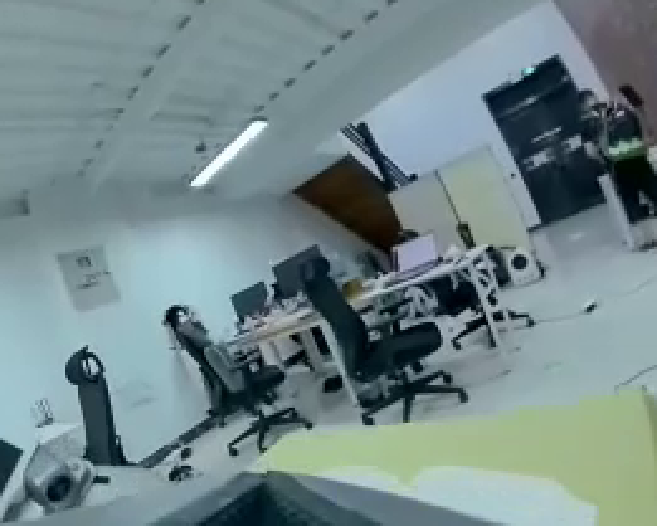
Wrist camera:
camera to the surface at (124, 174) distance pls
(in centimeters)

385.3cm.

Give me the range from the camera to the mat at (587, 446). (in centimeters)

34.1cm.

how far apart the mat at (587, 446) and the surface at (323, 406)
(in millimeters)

2897mm.

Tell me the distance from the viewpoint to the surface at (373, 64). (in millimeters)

3769mm.

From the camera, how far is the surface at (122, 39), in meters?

2.103m.

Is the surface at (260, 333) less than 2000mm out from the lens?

No.

